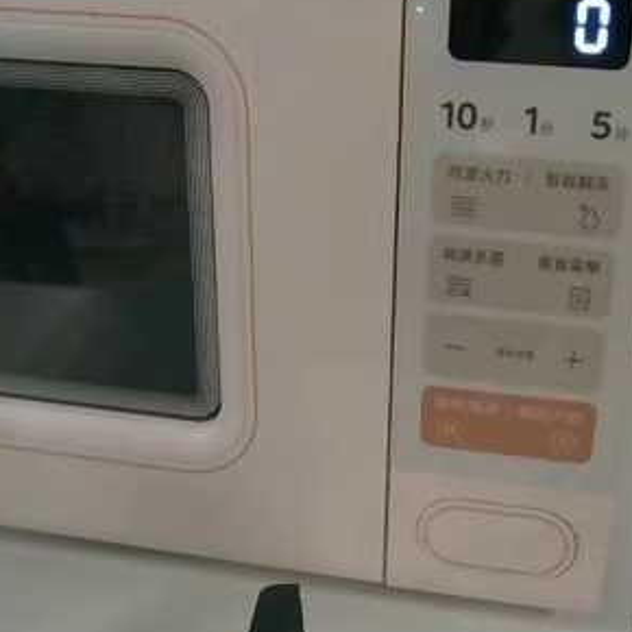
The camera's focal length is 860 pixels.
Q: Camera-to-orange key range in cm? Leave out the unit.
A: 28.6
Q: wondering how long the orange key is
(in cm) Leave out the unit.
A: 5.6
